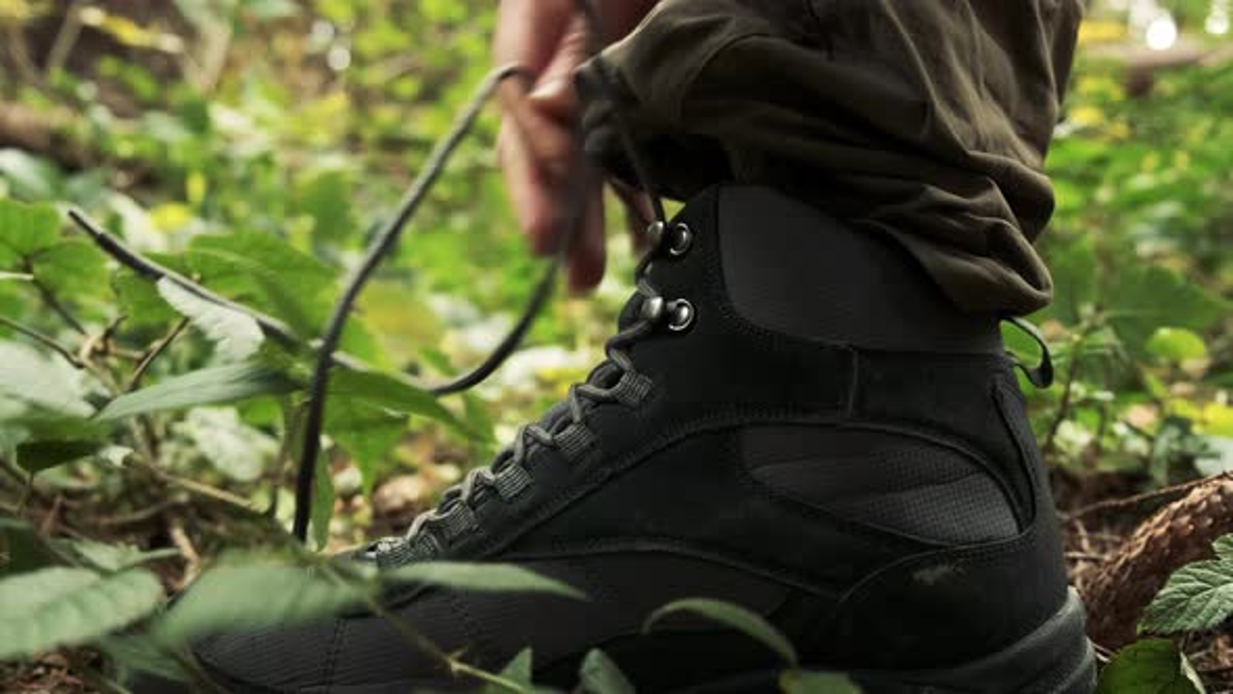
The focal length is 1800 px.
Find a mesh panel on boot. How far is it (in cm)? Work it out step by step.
Position in the image: (882, 481)
Opposite edges: (742, 444), (1014, 517)
Apparent size = sqrt((1014 - 742)^2 + (517 - 444)^2) = 282 px
Actual size: about 9.4 cm
Distance = focal length * actual size / apparent size = 1800 * 9.4 / 282 = 60.0 cm
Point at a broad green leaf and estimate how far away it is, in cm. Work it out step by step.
Position in the image: (256, 600)
Opposite edges: (155, 623), (362, 586)
Apparent size = sqrt((362 - 155)^2 + (623 - 586)^2) = 210 px
Actual size: about 5.3 cm
Distance = focal length * actual size / apparent size = 1800 * 5.3 / 210 = 45.4 cm
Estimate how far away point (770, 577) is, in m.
0.599
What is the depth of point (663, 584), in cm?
60.2
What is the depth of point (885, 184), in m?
0.597
